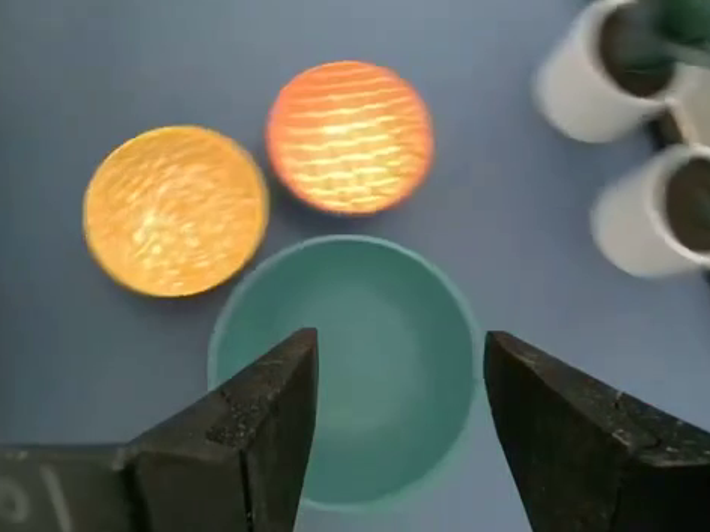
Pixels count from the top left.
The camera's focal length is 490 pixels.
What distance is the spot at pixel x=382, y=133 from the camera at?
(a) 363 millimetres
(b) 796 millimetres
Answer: a
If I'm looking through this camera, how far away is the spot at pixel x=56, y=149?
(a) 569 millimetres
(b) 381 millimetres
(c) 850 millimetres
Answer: b
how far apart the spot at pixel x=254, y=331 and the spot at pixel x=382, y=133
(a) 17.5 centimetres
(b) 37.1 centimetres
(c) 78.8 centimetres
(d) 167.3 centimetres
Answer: a
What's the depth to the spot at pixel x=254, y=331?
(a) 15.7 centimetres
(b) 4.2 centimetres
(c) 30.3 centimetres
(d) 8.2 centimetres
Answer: c
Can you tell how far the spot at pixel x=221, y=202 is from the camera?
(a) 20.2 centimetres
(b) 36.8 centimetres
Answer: b
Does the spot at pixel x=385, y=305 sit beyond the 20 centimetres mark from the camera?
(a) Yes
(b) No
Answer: a
